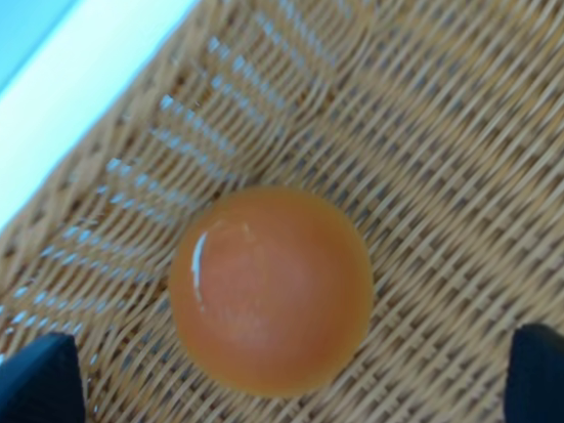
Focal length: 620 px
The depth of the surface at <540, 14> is 210mm.
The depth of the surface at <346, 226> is 191mm.
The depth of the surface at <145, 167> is 194mm.
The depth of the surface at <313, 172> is 220mm.
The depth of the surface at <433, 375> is 210mm.
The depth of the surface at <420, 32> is 215mm.
